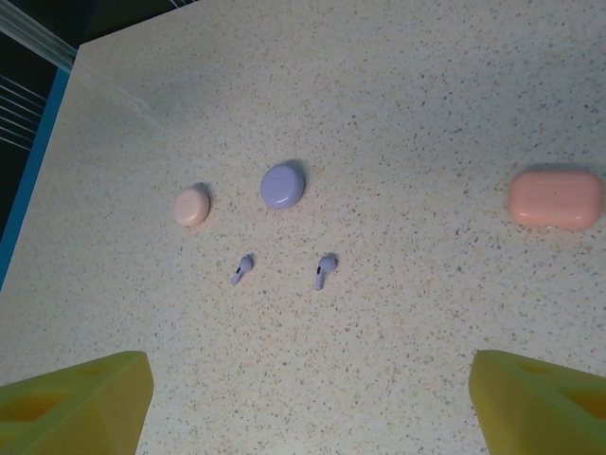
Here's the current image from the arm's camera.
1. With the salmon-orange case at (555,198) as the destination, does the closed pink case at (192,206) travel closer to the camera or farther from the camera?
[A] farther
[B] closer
[B]
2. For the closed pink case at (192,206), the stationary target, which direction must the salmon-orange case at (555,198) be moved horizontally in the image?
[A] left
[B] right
[A]
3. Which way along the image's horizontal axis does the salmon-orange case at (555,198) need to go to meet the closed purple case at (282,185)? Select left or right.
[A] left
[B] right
[A]
